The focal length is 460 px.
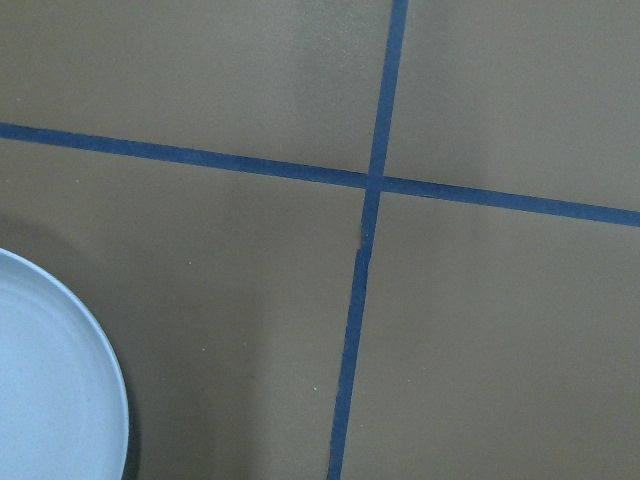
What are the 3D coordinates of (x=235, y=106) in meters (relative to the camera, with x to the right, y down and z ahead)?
(-0.057, -0.087, 0.305)

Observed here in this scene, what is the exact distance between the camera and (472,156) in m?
0.309

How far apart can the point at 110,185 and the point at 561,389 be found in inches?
13.06

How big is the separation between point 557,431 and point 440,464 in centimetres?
8.3

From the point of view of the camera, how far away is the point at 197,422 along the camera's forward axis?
1.013 ft

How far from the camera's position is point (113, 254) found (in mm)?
305

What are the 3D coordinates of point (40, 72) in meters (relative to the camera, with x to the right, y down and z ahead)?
(-0.184, -0.109, 0.302)

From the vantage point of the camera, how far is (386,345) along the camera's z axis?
310mm

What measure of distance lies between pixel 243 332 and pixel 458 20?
0.827 feet

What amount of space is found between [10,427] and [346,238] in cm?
25.4

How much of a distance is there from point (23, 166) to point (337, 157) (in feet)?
0.677

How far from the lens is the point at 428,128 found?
30.8cm

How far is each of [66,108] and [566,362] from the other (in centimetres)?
37.4

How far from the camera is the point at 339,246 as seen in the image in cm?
30.8

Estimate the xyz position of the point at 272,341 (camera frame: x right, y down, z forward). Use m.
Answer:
(-0.033, 0.069, 0.309)

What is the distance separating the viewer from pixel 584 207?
0.311 meters

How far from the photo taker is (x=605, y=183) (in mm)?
312

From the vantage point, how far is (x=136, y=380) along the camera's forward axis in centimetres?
30.8
